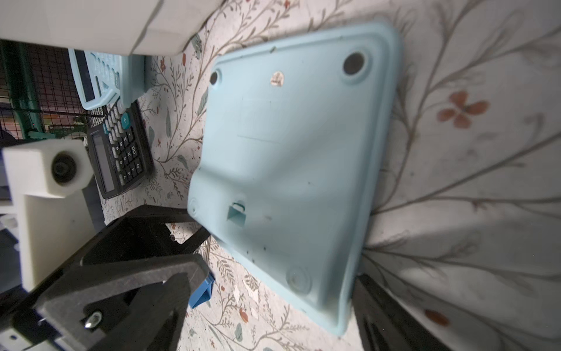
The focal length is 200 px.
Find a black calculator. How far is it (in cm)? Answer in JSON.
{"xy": [117, 142], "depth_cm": 30.5}
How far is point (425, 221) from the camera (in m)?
0.082
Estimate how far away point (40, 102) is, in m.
0.407
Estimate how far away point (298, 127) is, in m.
0.093
